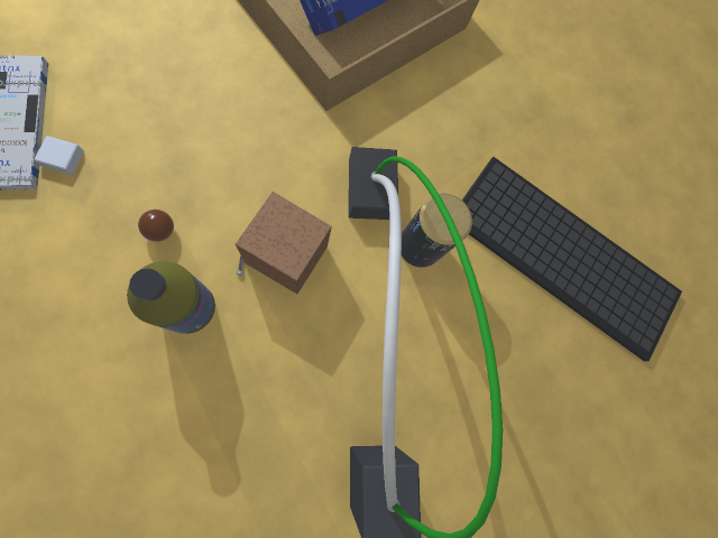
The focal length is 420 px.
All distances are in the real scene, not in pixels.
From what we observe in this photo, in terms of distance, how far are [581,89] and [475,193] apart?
0.996ft

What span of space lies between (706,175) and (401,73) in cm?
55.2

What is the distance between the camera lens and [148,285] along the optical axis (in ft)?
1.336

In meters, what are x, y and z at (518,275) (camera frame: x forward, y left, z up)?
(0.634, -0.240, -0.009)

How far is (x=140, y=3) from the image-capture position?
65.5 centimetres

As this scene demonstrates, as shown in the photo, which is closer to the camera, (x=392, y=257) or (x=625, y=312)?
(x=392, y=257)

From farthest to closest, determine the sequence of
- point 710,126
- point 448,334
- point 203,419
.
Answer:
1. point 710,126
2. point 448,334
3. point 203,419

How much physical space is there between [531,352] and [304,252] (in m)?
0.359

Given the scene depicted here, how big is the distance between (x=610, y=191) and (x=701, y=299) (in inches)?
8.65

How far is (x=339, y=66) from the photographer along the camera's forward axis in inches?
26.52

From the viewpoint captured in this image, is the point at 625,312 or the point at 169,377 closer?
the point at 169,377

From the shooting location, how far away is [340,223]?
2.019 ft

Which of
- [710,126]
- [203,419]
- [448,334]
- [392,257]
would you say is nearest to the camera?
[392,257]

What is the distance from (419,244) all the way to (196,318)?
28.5cm

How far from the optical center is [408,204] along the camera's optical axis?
63.7 centimetres

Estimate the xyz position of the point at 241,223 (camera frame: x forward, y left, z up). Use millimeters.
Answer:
(596, 165, 64)

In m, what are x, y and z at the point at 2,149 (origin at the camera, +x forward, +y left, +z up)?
(0.560, 0.473, 0.159)

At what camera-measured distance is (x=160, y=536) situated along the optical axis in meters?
0.495

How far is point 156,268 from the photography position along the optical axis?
441 mm

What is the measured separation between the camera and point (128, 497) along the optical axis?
500 mm

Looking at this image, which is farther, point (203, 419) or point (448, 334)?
point (448, 334)

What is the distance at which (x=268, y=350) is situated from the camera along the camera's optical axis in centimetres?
56.0

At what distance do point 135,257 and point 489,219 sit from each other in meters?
0.503
